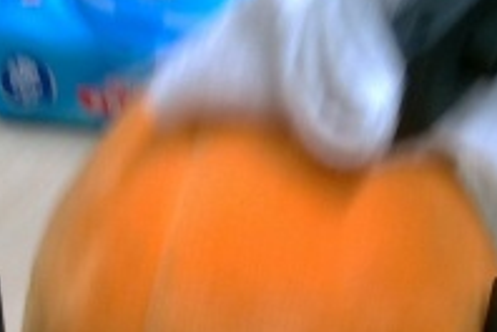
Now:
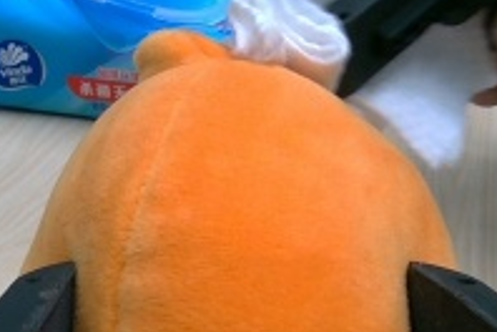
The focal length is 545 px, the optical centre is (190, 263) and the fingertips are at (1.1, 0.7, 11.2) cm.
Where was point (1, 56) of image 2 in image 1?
[12, 73]
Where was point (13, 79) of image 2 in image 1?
[25, 94]
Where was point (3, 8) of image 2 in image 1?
[13, 28]
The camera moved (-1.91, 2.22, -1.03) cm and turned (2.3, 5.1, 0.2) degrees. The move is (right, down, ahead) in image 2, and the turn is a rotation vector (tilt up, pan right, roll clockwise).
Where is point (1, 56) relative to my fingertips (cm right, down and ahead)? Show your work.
Same point in image 1: (12, 73)
Lens distortion: small
With the camera's turn undone = (12, 73) rotated by (-2.3, -5.1, -0.2) degrees = (-41, 92)
Parallax in x = -41 − 1 = -42 px
Pixels from centre = -41 − 190 = -231 px
Depth = (focal length × move right − pixels from centre × move ahead) / parallax = (545 × (-1.91) − (-231) × (-1.03)) / (-42) = (-1040.95 − 237.93) / (-42) = -1278.88 / (-42) = 30.4 cm
Right of the camera = (x − centre x) × depth / focal length = (1 − 190) × 30.4 / 545 = -10.5 cm
Down from the camera = (y − centre y) × depth / focal length = (56 − 263) × 30.4 / 545 = -11.5 cm
From the fingertips = (right, down, depth) − fingertips = (-10.5, -11.5, 30.4) − (1.1, 0.7, 11.2) = (-11.6, -12.2, 19.2) cm
If I closed now, would that point be between the fingertips? no
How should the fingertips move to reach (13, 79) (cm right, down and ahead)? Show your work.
Same point in image 1: (25, 94)
Lens distortion: small
With the camera's turn undone = (25, 94) rotated by (-2.3, -5.1, -0.2) degrees = (-28, 113)
Parallax in x = -28 − 13 = -41 px
Pixels from centre = -28 − 190 = -218 px
Depth = (focal length × move right − pixels from centre × move ahead) / parallax = (545 × (-1.91) − (-218) × (-1.03)) / (-41) = (-1040.95 − 224.54) / (-41) = -1265.49 / (-41) = 30.9 cm
Right of the camera = (x − centre x) × depth / focal length = (13 − 190) × 30.9 / 545 = -10.0 cm
Down from the camera = (y − centre y) × depth / focal length = (79 − 263) × 30.9 / 545 = -10.4 cm
From the fingertips = (right, down, depth) − fingertips = (-10.0, -10.4, 30.9) − (1.1, 0.7, 11.2) = (-11.1, -11.1, 19.7) cm
If I closed now, would that point be between the fingertips? no
